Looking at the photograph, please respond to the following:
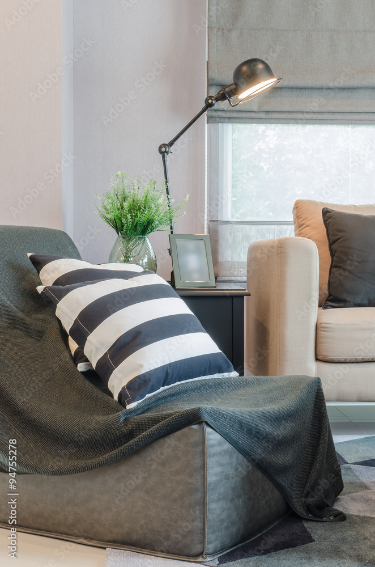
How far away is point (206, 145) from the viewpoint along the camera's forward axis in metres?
2.67

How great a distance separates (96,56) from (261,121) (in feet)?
3.15

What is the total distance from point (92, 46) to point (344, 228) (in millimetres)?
1680

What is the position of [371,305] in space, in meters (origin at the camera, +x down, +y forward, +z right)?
(0.09, 1.97, 0.75)

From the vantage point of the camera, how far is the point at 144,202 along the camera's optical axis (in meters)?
1.93

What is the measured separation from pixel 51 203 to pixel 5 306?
1.07 m

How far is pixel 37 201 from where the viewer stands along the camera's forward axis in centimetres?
222

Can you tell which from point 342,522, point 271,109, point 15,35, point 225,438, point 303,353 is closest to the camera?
point 225,438

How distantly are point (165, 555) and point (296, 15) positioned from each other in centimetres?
269

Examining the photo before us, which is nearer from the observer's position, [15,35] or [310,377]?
[310,377]

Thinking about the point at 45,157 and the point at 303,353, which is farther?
the point at 45,157

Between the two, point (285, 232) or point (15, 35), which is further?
point (285, 232)

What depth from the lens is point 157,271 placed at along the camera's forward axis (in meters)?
2.72

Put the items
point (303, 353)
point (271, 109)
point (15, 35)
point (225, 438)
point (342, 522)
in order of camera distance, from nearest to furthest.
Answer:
point (225, 438), point (342, 522), point (303, 353), point (15, 35), point (271, 109)

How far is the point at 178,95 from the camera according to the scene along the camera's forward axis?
265cm

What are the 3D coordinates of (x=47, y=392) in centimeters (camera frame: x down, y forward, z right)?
(26, 114, -33)

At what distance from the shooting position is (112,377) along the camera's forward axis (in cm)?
108

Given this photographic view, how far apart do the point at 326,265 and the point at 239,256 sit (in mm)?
617

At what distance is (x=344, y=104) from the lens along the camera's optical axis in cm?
264

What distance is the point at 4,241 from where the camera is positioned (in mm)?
1464

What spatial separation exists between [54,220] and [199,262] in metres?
0.75

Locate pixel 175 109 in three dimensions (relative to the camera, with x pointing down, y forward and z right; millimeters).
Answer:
(-956, 2648, -64)

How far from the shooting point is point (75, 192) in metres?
2.65
